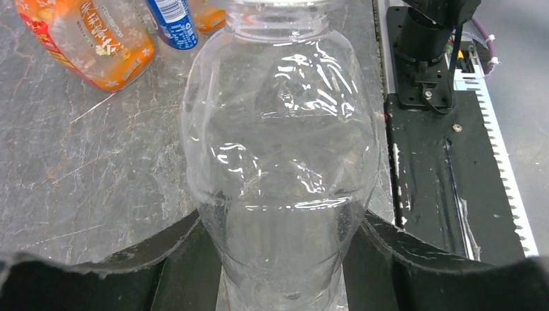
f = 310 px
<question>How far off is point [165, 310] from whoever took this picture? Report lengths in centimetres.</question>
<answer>7.0 centimetres.</answer>
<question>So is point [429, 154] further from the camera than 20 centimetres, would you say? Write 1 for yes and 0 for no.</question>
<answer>1</answer>
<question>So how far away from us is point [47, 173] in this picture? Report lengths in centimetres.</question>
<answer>37.6 centimetres.</answer>
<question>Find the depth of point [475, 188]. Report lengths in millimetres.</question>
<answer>316 millimetres.</answer>
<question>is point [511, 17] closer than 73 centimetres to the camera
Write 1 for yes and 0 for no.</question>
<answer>1</answer>
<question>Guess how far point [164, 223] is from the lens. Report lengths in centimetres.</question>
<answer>33.1 centimetres.</answer>
